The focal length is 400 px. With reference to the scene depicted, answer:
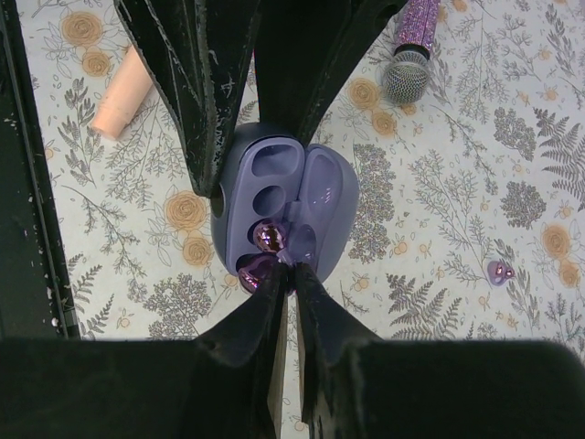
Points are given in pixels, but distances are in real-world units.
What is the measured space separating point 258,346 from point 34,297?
0.352 metres

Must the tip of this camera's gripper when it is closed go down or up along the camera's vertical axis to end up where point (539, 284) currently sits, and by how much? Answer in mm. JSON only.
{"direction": "down", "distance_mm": 55}

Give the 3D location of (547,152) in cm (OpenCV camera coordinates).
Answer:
(31.9, -8.4, 49.0)

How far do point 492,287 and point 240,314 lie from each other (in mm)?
419

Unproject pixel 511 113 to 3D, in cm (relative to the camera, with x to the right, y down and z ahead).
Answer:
(27.3, -13.1, 49.0)

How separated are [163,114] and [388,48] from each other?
27.3 cm

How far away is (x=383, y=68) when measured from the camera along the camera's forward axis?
464mm

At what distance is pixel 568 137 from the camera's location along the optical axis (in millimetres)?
501

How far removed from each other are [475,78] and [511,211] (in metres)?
0.171

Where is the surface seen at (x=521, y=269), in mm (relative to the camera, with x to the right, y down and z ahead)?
(263, 57, 449)

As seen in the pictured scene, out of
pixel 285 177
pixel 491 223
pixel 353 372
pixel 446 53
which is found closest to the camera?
pixel 353 372

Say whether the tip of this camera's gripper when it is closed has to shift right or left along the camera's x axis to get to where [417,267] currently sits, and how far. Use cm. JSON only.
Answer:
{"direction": "right", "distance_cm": 13.4}

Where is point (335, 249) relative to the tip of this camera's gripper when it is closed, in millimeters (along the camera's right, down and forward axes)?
(17, -8, 4)

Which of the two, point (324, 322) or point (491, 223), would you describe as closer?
point (324, 322)

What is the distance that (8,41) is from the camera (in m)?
0.383

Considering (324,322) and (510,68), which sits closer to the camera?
(324,322)

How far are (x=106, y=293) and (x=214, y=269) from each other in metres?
0.098

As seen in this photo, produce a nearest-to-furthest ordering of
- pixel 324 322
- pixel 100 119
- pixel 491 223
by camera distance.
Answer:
pixel 324 322 < pixel 100 119 < pixel 491 223

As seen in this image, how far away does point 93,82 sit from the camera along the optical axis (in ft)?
1.285

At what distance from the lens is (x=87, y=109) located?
38.5 cm

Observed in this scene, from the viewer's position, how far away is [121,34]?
407 millimetres

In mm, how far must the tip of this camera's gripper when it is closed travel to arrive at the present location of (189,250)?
250

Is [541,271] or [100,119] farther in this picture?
[541,271]

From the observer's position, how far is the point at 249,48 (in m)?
0.111

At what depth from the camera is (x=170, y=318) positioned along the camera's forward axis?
363 mm

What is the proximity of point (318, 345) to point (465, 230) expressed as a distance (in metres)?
0.416

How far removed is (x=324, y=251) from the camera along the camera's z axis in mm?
150
